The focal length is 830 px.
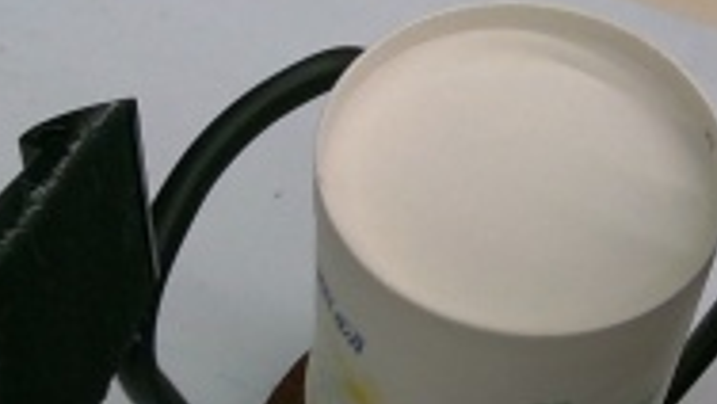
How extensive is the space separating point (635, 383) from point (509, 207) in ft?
0.10

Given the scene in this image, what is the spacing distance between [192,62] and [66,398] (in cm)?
24.7

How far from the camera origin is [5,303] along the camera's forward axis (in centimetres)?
7.1

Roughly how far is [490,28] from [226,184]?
0.17 meters

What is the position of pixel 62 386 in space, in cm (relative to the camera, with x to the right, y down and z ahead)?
(-2.8, 1.8, 8.0)

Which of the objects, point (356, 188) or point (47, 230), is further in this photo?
point (356, 188)

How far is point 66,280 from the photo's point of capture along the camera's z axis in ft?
0.27

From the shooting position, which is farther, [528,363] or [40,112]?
[40,112]

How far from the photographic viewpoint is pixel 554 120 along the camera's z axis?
0.383 feet

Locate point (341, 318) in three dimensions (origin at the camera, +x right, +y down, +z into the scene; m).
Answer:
(-0.002, 0.015, 0.106)

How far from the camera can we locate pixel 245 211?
0.27 m

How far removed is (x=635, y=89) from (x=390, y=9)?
21.6cm

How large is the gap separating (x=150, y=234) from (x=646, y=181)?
64mm

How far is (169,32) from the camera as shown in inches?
12.80

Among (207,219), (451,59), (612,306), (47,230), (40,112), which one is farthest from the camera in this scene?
(40,112)

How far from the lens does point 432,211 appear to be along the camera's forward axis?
0.11 metres

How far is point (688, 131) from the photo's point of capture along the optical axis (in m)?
0.10

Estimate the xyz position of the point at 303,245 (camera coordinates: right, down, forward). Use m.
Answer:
(-0.017, 0.014, 0.266)

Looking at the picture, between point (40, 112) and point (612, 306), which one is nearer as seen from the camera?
point (612, 306)

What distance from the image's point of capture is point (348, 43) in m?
0.32

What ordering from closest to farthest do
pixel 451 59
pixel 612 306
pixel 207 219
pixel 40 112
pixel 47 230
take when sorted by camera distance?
pixel 47 230
pixel 612 306
pixel 451 59
pixel 207 219
pixel 40 112

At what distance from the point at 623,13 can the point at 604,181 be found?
22.9 cm

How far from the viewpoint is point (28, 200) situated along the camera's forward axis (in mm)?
79
